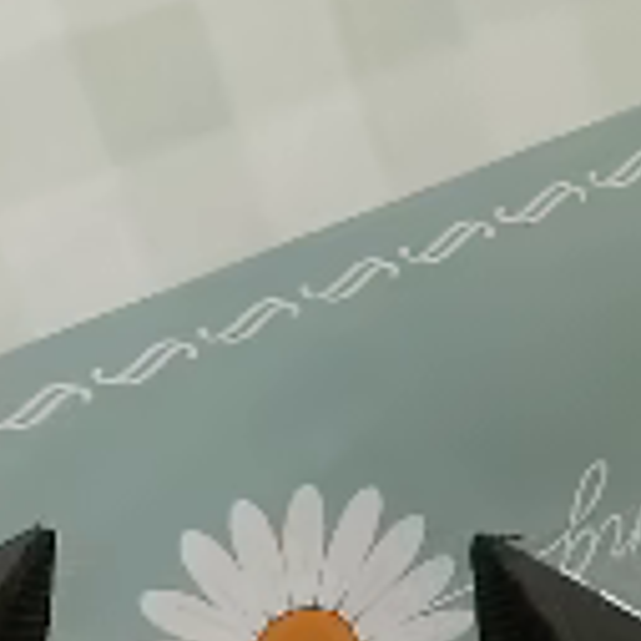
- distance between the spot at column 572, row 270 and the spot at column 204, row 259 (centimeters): 12.3
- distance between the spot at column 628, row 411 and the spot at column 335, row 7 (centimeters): 16.6
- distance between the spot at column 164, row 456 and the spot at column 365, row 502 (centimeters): 6.8
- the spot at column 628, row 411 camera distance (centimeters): 41.2
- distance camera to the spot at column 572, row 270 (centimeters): 39.9
